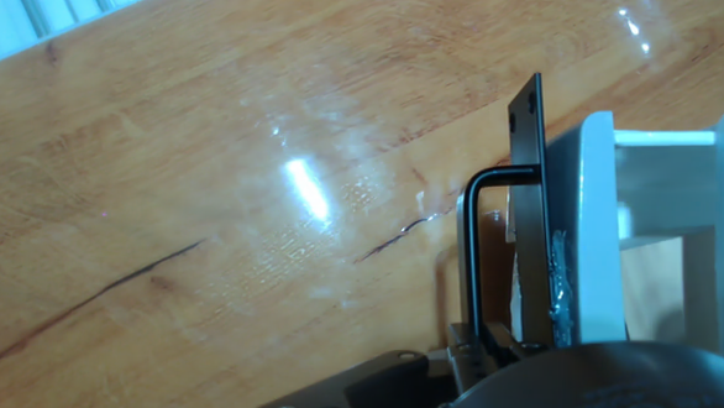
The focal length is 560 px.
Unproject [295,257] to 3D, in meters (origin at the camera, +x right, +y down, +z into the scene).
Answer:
(-0.044, 0.036, 0.372)

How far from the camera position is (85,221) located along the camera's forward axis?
14.64 inches

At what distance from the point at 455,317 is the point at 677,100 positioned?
219 millimetres

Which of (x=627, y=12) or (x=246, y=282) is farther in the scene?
(x=627, y=12)

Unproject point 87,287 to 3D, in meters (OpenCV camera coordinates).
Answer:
(-0.176, 0.054, 0.367)

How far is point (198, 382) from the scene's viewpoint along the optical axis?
36.2 cm

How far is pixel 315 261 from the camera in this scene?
14.66 inches

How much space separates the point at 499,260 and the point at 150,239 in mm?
231

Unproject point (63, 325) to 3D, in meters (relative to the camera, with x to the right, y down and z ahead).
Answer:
(-0.190, 0.078, 0.364)

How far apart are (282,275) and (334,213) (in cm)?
5.3

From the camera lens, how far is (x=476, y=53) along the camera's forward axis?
1.277 ft

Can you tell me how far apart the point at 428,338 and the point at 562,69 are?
0.21 metres

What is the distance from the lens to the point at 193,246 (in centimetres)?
37.1

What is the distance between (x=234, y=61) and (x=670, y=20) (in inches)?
12.19

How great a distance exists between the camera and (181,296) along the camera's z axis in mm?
368

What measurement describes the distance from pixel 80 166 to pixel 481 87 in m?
0.27

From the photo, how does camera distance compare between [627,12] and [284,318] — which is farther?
[627,12]

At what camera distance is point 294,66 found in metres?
0.39

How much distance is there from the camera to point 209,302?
14.47 inches

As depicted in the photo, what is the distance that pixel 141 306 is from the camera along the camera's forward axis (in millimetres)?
366

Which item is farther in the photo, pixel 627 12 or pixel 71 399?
pixel 627 12
